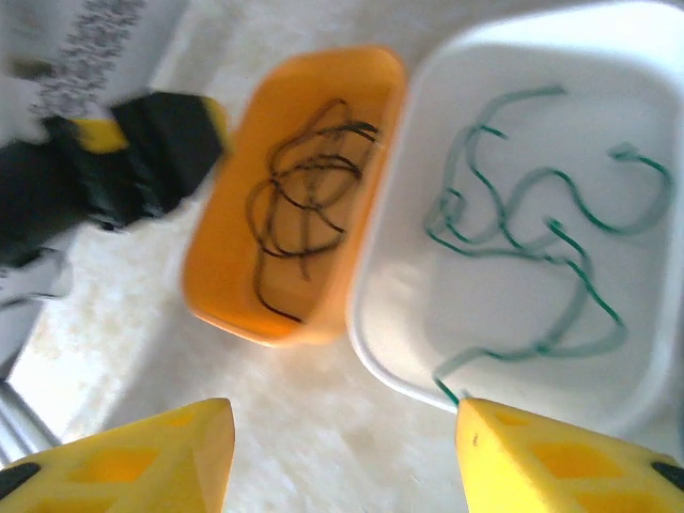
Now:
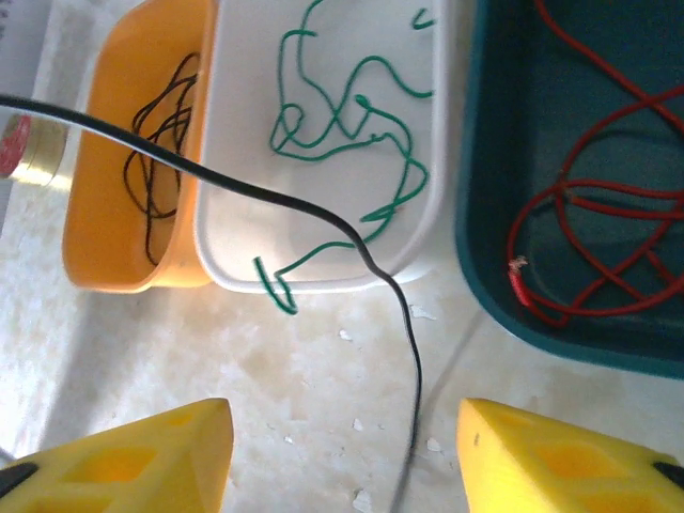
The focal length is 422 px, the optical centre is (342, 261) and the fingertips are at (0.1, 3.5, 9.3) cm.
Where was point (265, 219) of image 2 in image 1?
[403, 299]
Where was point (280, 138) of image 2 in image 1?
[434, 219]
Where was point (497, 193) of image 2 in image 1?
out of view
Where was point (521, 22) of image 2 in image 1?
out of view
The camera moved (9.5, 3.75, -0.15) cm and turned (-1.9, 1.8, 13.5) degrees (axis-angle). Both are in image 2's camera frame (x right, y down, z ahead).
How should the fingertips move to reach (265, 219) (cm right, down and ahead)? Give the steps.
Match in image 1: (403, 299)
Lens distortion: small
With the camera's turn undone = (403, 299) rotated by (1.9, -1.8, -13.5) degrees = (395, 271)
Disparity in x = 395 - 265 = 130 px
Pixels from centre = 395 - 342 = 53 px
Depth = (focal length * move right - pixels from centre * move ahead) / disparity = (422 * 9.5 - 53 * (-0.15)) / 130 = (4009 - (-7.95)) / 130 = 4016.95 / 130 = 30.9 cm
Right of the camera = (x - centre x) * depth / focal length = (265 - 342) * 30.9 / 422 = -5.6 cm
Down from the camera = (y - centre y) * depth / focal length = (219 - 261) * 30.9 / 422 = -3.1 cm
From the fingertips = (right, down, depth) - fingertips = (-5.6, -3.1, 30.9) - (0.1, 3.5, 9.3) = (-5.7, -6.6, 21.6) cm
Would the fingertips close on that exact spot? no
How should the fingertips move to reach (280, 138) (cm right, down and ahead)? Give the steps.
Match in image 1: (434, 219)
Lens distortion: small
With the camera's turn undone = (434, 219) rotated by (1.9, -1.8, -13.5) degrees = (407, 186)
Disparity in x = 407 - 280 = 127 px
Pixels from centre = 407 - 342 = 65 px
Depth = (focal length * move right - pixels from centre * move ahead) / disparity = (422 * 9.5 - 65 * (-0.15)) / 127 = (4009 - (-9.75)) / 127 = 4018.75 / 127 = 31.6 cm
Right of the camera = (x - centre x) * depth / focal length = (280 - 342) * 31.6 / 422 = -4.6 cm
Down from the camera = (y - centre y) * depth / focal length = (138 - 261) * 31.6 / 422 = -9.2 cm
From the fingertips = (right, down, depth) - fingertips = (-4.6, -9.2, 31.6) - (0.1, 3.5, 9.3) = (-4.7, -12.7, 22.3) cm
Would the fingertips close on that exact spot? no
